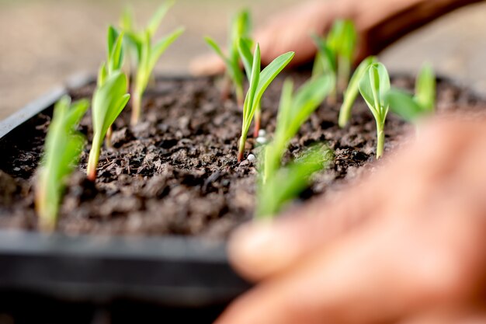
From where this photo was taken, how far away is pixel x=274, y=260? I need it in centimetres. Return JSON. -> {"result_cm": 28.8}
what is distance between the seedling at x=58, y=160 and pixel x=171, y=260
I need it in centimetres. Return JSON. -> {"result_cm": 6.2}
Is the seedling at x=58, y=160 more than 50 cm from where the picture was taken? Return JSON. -> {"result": false}
Guess how far pixel x=171, y=260 is from the lens. I need it in centimetres. Return JSON. -> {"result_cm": 30.1}
For this image, determine the depth of pixel x=318, y=276. I need it in centimetres. Return JSON. -> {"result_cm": 28.2}
Please report the distance between the lens and pixel x=63, y=260. I need it in centimetres. Return JSON. -> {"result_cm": 30.5}
